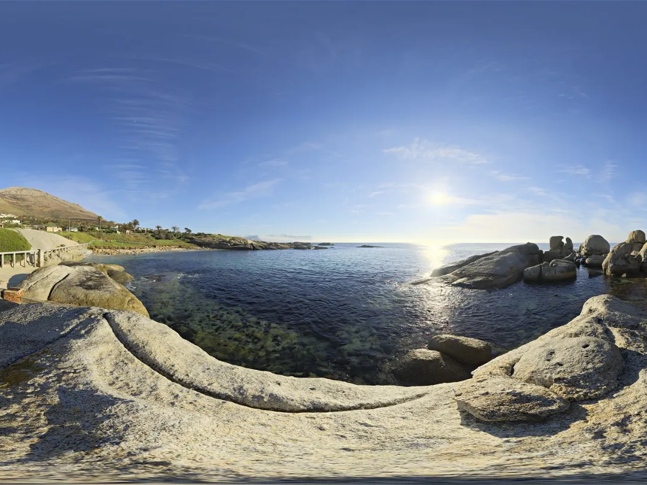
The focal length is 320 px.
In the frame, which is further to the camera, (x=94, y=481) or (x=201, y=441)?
(x=201, y=441)

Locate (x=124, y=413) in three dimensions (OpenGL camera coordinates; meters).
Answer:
(-4.14, -3.56, -6.36)

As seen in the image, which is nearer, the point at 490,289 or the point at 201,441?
the point at 201,441

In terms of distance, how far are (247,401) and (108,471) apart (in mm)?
4110

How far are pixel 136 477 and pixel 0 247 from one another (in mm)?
44034

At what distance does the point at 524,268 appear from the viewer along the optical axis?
42.1m

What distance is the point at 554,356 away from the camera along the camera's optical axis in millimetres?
8613

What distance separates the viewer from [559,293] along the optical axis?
32760 millimetres

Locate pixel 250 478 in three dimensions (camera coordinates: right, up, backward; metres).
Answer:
(-1.01, -3.23, -4.27)

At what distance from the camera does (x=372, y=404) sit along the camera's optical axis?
8685 millimetres

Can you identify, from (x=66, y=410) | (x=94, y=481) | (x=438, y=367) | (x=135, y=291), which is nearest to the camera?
(x=94, y=481)

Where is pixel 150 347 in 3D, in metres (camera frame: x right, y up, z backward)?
(-5.71, -3.46, -10.12)

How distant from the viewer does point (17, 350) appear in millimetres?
8988

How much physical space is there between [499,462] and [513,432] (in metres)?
1.57

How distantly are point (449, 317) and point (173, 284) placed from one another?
98.9 feet

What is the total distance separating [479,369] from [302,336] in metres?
11.4

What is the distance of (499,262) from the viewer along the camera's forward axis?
130 ft

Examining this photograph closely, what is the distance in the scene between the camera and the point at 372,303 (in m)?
29.7

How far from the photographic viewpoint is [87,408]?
648cm

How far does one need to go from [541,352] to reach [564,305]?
23.9 metres

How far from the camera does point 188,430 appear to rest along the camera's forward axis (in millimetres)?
6103

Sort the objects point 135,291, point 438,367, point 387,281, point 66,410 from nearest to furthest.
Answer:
point 66,410 < point 438,367 < point 135,291 < point 387,281

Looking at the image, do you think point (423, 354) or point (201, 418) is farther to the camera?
point (423, 354)
